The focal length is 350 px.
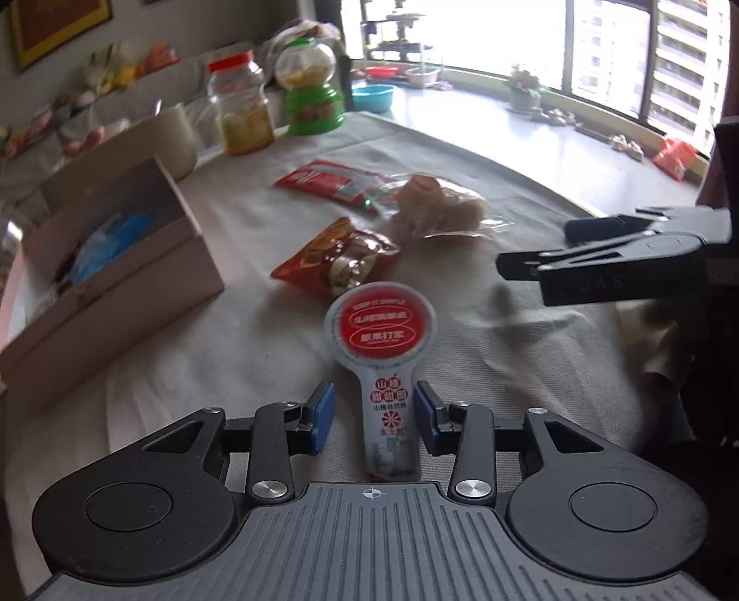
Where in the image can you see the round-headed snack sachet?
[380, 326]

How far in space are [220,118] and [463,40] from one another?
3166 mm

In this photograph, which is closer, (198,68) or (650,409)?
(650,409)

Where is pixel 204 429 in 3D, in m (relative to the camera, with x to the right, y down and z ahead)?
(-0.044, 0.032, 0.080)

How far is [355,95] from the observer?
87.15 inches

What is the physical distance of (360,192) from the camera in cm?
30.6

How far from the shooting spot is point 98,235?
25.2cm

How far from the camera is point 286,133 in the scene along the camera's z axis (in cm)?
47.5

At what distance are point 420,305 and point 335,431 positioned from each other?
0.07 m

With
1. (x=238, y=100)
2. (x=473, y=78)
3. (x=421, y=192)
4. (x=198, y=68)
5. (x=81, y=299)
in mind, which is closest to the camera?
(x=81, y=299)

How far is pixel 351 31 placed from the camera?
3.04m

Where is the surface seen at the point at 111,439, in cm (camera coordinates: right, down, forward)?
(-16.1, 8.3, 15.8)

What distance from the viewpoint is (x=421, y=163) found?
0.36 meters

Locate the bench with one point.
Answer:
(222, 352)

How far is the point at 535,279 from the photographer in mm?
190

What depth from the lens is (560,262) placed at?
0.488 feet

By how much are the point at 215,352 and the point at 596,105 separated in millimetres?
2923

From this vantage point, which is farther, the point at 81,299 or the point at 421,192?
the point at 421,192

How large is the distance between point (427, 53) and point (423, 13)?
0.46 meters
